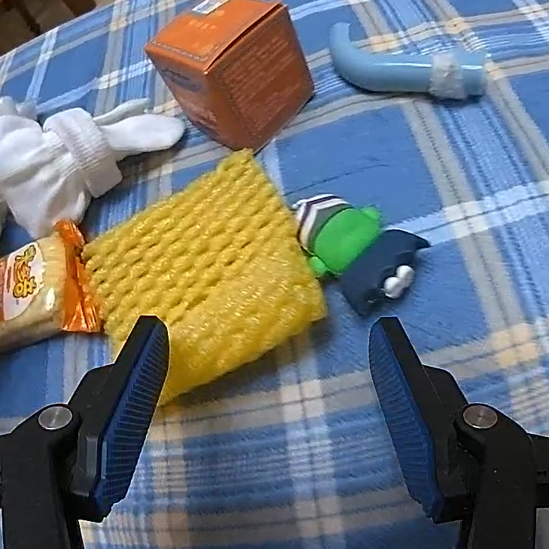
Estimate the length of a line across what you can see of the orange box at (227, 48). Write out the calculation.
Actual size ≈ 6.3 cm
Endpoints: (199, 3), (279, 131)
Size in the image = sqrt((279 - 199)^2 + (131 - 3)^2) = 151 px
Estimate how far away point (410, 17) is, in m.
0.22
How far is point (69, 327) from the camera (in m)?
0.16
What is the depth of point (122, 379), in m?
0.09
